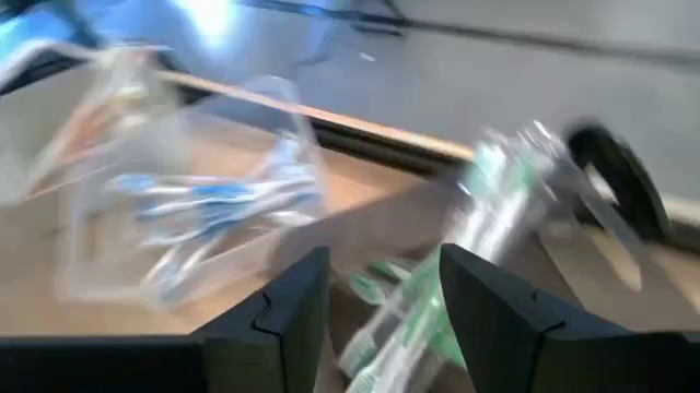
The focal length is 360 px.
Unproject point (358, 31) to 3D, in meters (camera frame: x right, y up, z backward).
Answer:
(0.005, 0.846, -1.812)

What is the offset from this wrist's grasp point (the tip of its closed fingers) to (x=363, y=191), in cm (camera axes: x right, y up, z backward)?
(-0.5, 2.3, -21.2)

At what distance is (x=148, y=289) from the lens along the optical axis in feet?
1.03

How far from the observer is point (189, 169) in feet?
1.24

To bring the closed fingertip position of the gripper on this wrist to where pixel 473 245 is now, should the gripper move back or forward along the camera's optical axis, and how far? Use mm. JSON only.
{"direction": "forward", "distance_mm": 102}

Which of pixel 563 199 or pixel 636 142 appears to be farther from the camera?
pixel 636 142

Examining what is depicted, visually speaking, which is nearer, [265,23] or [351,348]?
[351,348]

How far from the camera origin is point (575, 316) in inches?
2.48

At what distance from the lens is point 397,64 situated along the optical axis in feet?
5.35

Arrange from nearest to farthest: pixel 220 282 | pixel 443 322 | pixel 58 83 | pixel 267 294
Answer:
pixel 267 294, pixel 443 322, pixel 220 282, pixel 58 83

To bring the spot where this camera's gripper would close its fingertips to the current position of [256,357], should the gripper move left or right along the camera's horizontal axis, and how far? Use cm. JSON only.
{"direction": "left", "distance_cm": 2.4}

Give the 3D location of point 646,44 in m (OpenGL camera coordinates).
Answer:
(1.185, 0.625, -1.445)

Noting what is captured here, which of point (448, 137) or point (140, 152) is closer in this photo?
point (140, 152)

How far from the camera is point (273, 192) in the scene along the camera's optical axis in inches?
11.83

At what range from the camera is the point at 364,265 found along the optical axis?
273 mm

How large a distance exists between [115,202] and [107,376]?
0.31 meters

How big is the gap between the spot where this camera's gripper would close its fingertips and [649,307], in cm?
17.0

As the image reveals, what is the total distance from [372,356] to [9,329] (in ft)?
1.11

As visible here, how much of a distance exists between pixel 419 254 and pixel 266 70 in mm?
1751

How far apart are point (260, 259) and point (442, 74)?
146.0 cm

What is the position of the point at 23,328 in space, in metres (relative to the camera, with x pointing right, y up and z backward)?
(-0.300, -0.118, -0.318)

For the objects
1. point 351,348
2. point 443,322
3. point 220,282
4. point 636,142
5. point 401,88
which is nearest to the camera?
point 443,322

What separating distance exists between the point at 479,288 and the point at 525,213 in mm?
154

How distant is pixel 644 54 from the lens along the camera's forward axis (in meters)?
1.42

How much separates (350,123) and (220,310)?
0.20 meters

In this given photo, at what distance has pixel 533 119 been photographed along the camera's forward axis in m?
1.35

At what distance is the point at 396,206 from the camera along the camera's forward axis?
27.3cm
